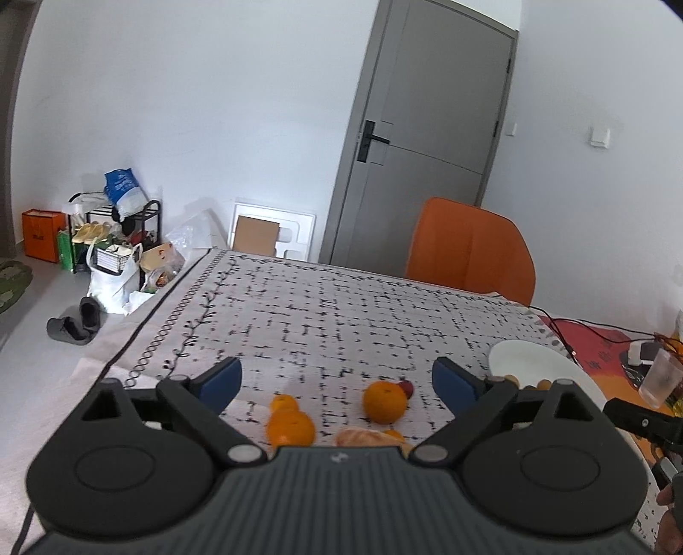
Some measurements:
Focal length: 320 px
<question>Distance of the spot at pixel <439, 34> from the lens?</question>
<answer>Approximately 1.31 meters</answer>
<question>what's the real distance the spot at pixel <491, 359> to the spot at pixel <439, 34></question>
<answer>Approximately 1.83 meters</answer>
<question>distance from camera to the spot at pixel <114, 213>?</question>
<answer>Approximately 1.46 meters</answer>
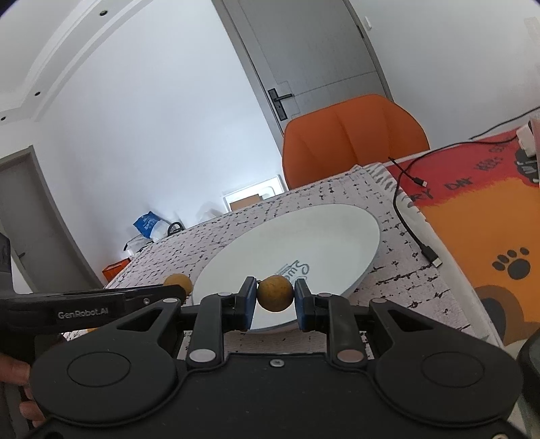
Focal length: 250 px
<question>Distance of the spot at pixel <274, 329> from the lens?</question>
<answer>Approximately 0.18 meters</answer>
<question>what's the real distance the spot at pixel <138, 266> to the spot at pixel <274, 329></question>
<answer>Approximately 0.50 meters</answer>
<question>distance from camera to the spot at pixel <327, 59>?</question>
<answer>Approximately 1.40 meters</answer>
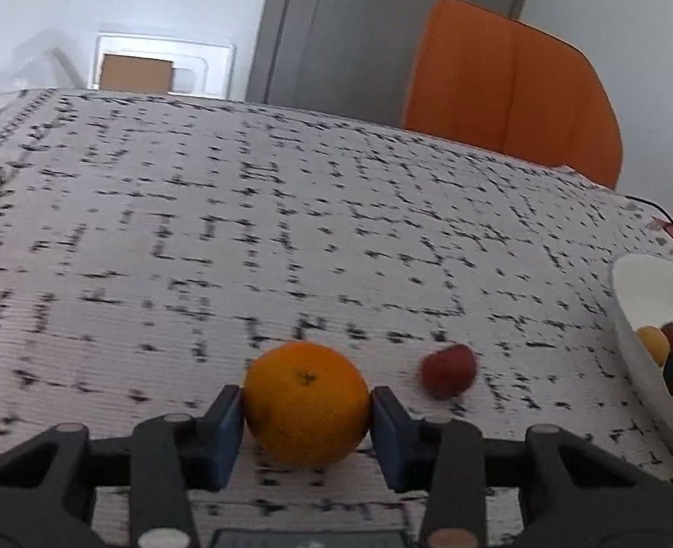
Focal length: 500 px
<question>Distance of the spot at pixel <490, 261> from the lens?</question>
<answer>Approximately 0.30 meters</answer>
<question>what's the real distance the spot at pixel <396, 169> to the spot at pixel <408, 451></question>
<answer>Approximately 0.31 meters</answer>
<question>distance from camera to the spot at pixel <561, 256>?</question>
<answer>Approximately 0.34 meters</answer>
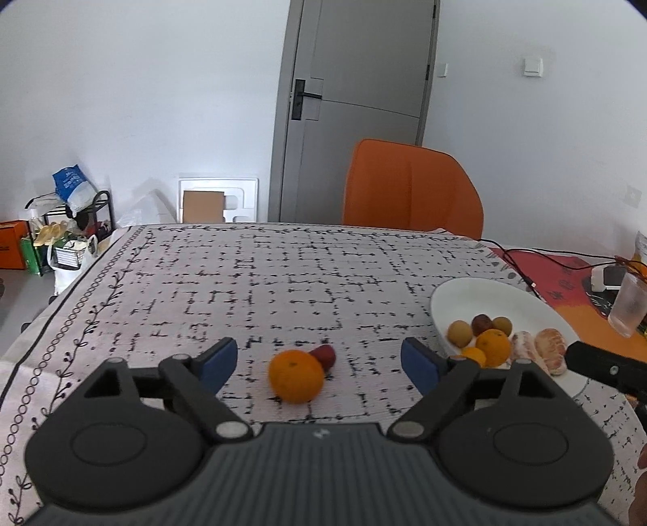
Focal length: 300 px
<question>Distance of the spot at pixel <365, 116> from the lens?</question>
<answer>Approximately 1.54 meters</answer>
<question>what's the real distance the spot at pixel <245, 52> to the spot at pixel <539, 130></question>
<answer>Approximately 1.43 meters</answer>
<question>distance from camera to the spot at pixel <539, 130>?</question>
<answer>Approximately 0.80 meters</answer>
